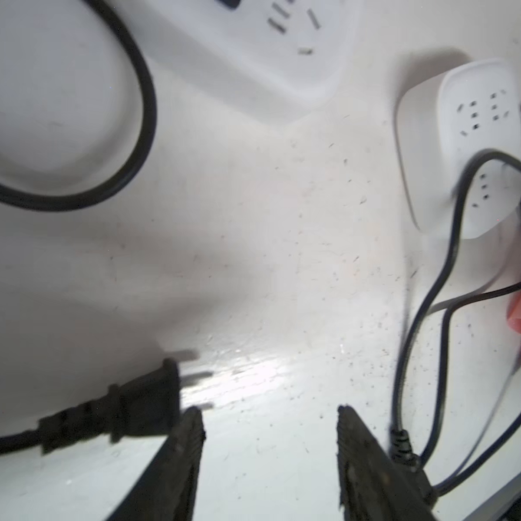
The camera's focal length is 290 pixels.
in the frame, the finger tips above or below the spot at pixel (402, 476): above
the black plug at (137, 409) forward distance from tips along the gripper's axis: 0.4 inches
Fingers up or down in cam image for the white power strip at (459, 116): up
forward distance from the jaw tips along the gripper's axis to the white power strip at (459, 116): 4.7 inches
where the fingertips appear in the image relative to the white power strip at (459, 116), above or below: below
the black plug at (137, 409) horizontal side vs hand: left
